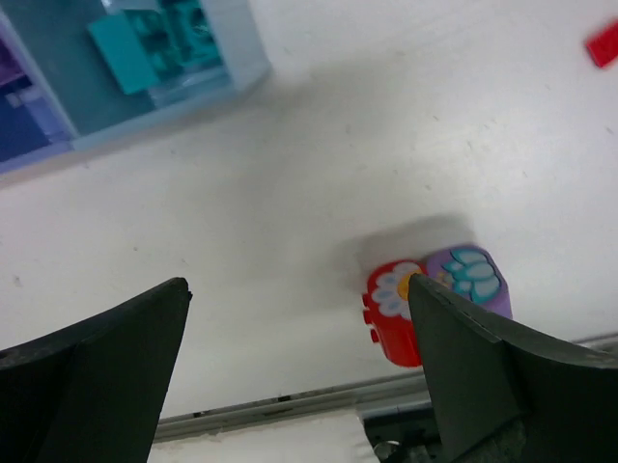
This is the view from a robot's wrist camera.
1. I'd like the distance from the camera to the spot at pixel 348,260. [inches] Use a full sentence.
The distance from the camera to the spot at pixel 348,260 comes out to 10.2 inches.
2. For this image, determine the depth of the spot at pixel 182,218. [inches] Use a full sentence.
Seen from the camera, the spot at pixel 182,218 lies at a depth of 9.9 inches.
3. Which sits further from the lens, the spot at pixel 24,336 or the spot at pixel 180,296? Use a full sentence.
Measured from the camera, the farther of the spot at pixel 180,296 and the spot at pixel 24,336 is the spot at pixel 24,336.
4. what depth is the spot at pixel 492,281 at
[inches] Use a full sentence.
The distance between the lens and the spot at pixel 492,281 is 8.2 inches.
5. the depth at the spot at pixel 465,107 (inches)? Use a full sentence.
The distance from the camera to the spot at pixel 465,107 comes out to 8.1 inches.
6. depth from camera for the spot at pixel 213,130
[inches] Use a full sentence.
Measured from the camera, the spot at pixel 213,130 is 8.7 inches away.
